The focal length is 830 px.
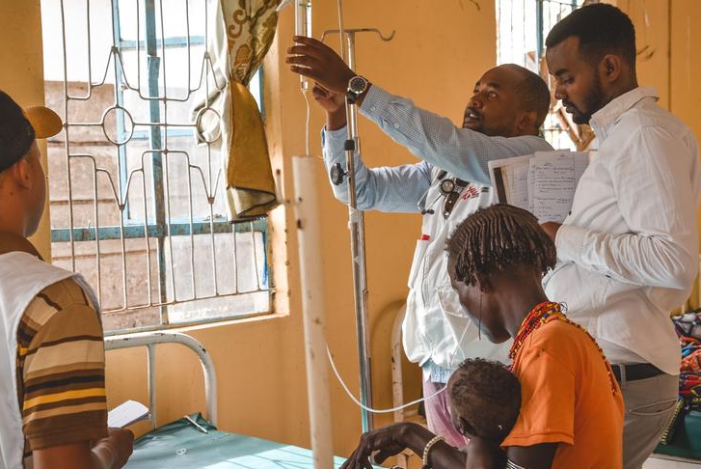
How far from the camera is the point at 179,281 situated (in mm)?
3575

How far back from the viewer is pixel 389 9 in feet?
13.3

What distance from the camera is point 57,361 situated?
1.07m

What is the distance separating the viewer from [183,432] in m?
3.16

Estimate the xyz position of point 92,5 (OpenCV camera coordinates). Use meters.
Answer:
(-1.04, -0.92, 3.29)

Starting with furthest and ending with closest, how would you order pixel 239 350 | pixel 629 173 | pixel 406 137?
pixel 239 350
pixel 406 137
pixel 629 173

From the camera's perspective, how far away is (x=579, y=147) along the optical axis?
498 cm

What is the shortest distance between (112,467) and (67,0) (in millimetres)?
2508

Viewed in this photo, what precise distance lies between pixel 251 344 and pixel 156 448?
747 mm

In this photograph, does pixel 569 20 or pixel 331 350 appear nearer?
pixel 569 20

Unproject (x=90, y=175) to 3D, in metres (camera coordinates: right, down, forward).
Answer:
(-1.06, -0.24, 3.32)

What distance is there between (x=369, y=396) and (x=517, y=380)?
55.6 inches

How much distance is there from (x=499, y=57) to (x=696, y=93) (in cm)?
183

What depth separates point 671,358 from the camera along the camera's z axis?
1.92m

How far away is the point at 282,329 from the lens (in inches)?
147

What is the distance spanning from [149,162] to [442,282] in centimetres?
157

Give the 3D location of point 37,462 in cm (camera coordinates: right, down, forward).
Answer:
(-41, 30, 107)

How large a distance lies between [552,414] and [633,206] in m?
0.66

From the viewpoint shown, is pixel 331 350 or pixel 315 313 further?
pixel 331 350

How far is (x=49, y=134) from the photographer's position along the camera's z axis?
1.63 metres

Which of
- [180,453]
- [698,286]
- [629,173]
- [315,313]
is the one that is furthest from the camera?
[698,286]

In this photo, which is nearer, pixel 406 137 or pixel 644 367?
pixel 644 367

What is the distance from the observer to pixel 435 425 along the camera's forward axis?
2.50 meters
